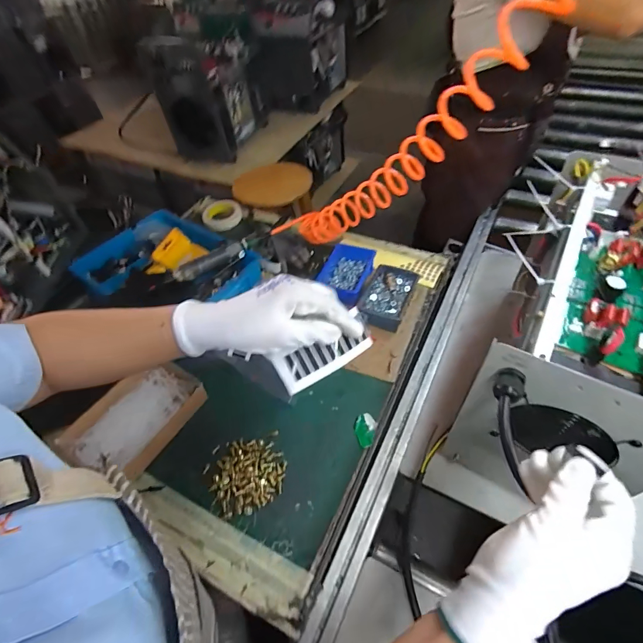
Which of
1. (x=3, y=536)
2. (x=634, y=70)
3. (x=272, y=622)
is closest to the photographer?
(x=3, y=536)

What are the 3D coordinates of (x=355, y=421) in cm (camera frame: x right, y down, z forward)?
(5.8, 17.3, 63.2)

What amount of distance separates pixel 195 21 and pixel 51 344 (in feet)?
8.237

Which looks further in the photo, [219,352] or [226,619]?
[219,352]

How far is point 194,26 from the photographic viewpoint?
2126mm

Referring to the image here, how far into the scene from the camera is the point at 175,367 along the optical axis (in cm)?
70.6

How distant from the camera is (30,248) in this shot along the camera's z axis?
883 mm

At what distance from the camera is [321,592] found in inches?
19.78

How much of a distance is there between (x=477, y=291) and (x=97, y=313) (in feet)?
2.472

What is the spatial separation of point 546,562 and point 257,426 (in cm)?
48.1

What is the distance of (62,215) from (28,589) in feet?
3.434

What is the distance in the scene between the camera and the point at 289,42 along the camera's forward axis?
179.1cm

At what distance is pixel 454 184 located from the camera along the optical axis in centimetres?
103.3

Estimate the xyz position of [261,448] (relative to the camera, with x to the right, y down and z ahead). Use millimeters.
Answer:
(-101, 214, 615)

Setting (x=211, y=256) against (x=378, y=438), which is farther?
(x=211, y=256)

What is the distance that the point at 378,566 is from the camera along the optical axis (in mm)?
525

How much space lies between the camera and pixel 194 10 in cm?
207.4

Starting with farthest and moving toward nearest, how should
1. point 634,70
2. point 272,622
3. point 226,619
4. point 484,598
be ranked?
1. point 634,70
2. point 226,619
3. point 272,622
4. point 484,598

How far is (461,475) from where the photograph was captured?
0.580 metres

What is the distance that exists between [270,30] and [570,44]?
1.478 m

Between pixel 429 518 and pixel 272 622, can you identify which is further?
pixel 429 518

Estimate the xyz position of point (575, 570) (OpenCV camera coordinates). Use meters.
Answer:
(0.168, 0.164, 0.241)

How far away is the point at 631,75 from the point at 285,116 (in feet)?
5.343
